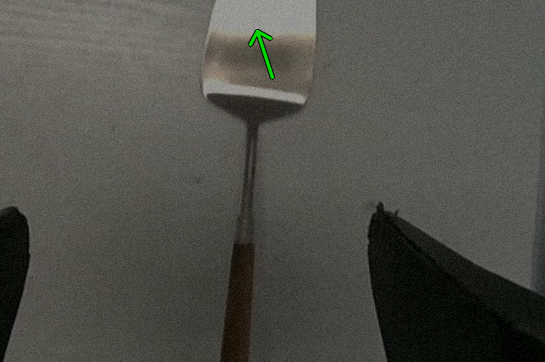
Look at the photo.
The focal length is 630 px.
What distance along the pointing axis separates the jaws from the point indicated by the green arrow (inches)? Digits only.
7.1

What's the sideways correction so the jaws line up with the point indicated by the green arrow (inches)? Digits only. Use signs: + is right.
0.9

